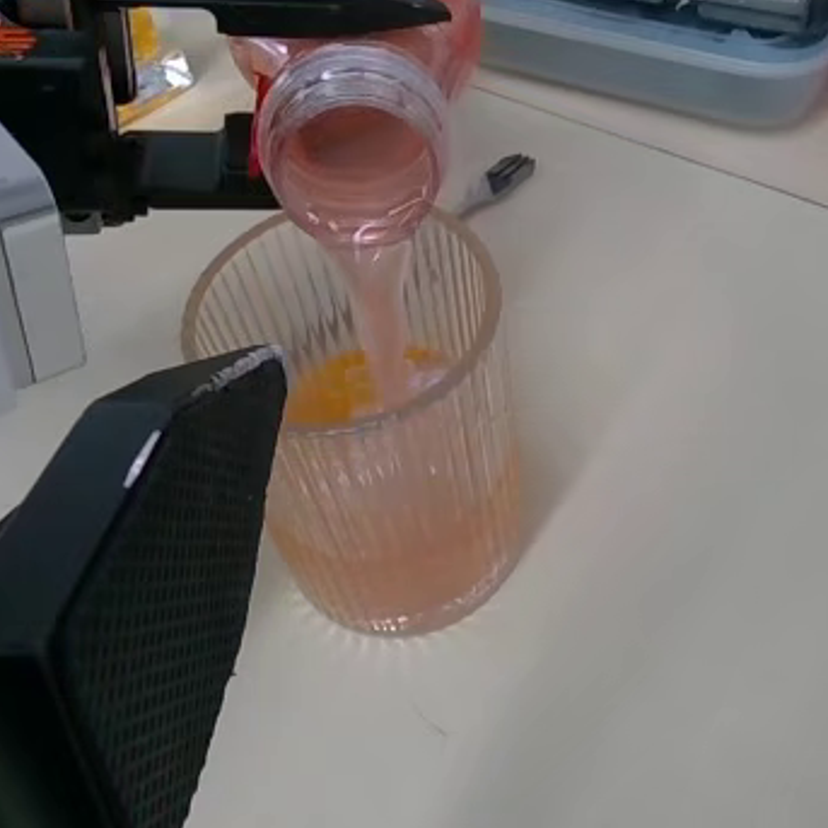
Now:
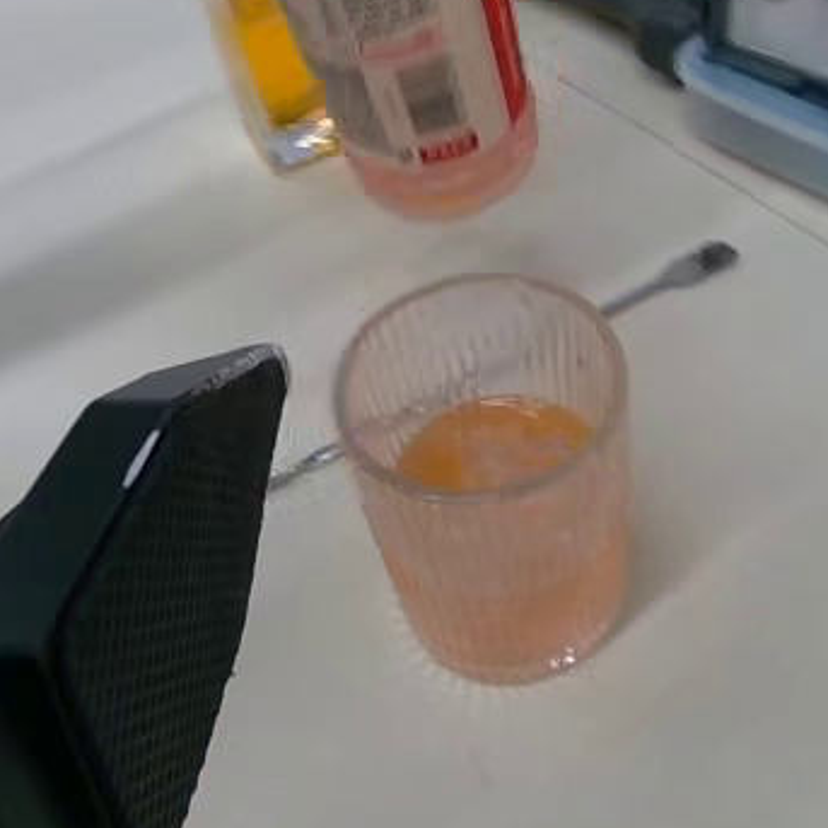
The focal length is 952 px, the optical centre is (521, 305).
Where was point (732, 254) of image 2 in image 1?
[530, 163]
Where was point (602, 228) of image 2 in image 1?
hidden
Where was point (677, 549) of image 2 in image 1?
[556, 452]
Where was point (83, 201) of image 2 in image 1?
out of view
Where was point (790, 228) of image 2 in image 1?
[574, 129]
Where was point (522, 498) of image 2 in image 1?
[420, 414]
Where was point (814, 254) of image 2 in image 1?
[604, 148]
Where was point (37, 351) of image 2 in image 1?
out of view
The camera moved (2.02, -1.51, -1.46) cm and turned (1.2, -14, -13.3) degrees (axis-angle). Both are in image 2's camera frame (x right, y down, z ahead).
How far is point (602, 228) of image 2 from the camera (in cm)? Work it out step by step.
Match in image 1: hidden, so can't triangulate
Depth by eye ~ 39.4 cm
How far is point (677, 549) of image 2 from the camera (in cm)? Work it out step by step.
Match in image 1: (556, 452)
Lens distortion: small
Corrected for the turn = (556, 452) rotated by (-1.2, 14, 13.3) degrees = (755, 510)
Shift in x = 755 - 677 = 78 px
Pixels from centre = 755 - 521 = 234 px
Depth = (focal length * move right - pixels from centre * move ahead) / shift = (952 * 2.02 - 234 * (-1.46)) / 78 = (1923.04 - (-341.64)) / 78 = 2264.68 / 78 = 29.0 cm
